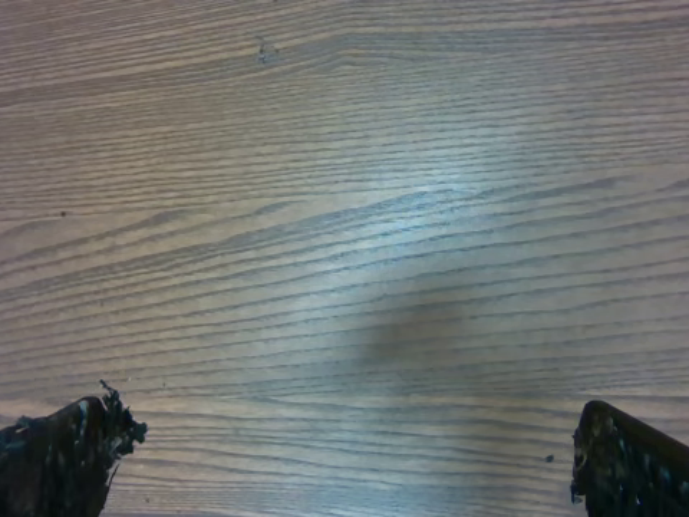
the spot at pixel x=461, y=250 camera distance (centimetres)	27.1
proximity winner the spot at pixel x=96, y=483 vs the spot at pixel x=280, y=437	spot at pixel x=96, y=483
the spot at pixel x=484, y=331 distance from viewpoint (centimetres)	26.8
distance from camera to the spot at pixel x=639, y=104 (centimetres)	25.8
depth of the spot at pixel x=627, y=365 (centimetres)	25.5
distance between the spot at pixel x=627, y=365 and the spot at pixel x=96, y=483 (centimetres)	26.5
